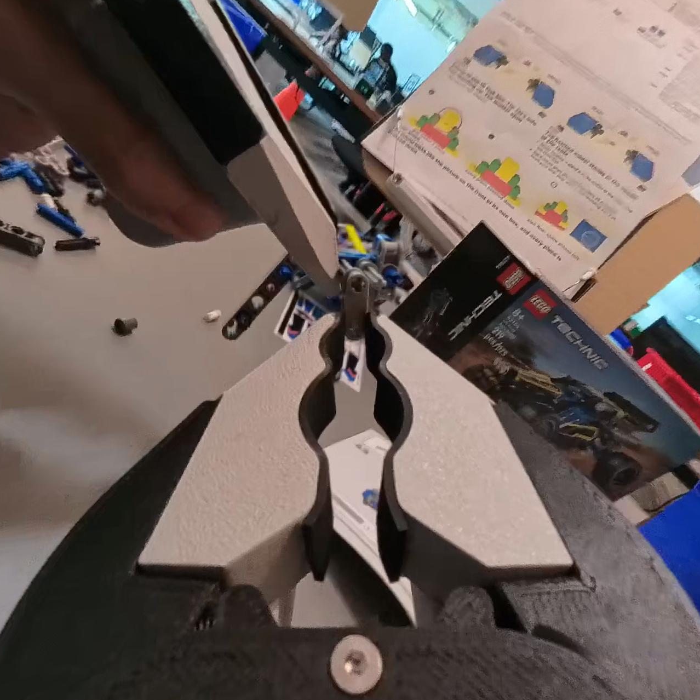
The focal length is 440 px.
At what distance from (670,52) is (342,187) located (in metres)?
2.67

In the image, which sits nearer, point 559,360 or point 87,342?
point 87,342

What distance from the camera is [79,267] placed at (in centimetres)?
23.5

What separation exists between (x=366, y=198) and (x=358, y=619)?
77.88 inches

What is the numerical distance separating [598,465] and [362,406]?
0.725ft

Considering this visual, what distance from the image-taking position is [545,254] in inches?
18.29

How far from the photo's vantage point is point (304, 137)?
433.3 cm

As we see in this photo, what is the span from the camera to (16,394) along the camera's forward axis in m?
0.17

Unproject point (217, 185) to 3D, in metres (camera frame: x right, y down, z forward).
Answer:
(-0.039, -0.048, 0.131)

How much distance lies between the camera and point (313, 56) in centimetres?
176.5

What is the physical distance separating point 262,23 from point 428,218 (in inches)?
80.45

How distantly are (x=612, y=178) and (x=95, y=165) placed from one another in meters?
0.51

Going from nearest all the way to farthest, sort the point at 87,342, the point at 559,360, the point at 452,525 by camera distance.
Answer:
the point at 452,525 → the point at 87,342 → the point at 559,360

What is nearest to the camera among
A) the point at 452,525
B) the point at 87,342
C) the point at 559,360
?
the point at 452,525

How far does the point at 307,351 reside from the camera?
0.11 metres

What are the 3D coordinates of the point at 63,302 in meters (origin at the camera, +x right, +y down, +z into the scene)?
(-0.137, -0.023, 0.213)

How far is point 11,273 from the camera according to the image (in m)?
0.20

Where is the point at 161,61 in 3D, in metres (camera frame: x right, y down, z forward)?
(-0.042, -0.065, 0.100)

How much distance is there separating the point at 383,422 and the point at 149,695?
0.07 metres

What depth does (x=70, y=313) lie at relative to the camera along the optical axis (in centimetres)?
21.1

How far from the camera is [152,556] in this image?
0.211 ft

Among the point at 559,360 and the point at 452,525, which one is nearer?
the point at 452,525
